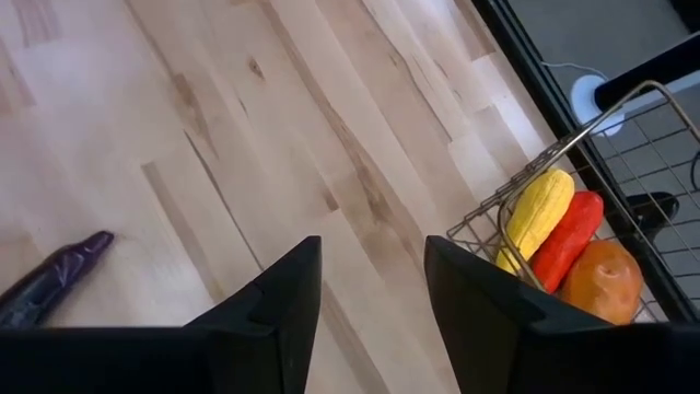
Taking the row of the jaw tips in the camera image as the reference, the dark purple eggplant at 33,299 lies below it.
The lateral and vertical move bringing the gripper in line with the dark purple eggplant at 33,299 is 21.8 cm left and 8.9 cm down.
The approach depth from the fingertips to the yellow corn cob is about 22.6 cm.
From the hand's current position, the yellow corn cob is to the right.
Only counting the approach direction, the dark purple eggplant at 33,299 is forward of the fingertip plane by 9.7 cm.
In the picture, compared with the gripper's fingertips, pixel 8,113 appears higher.
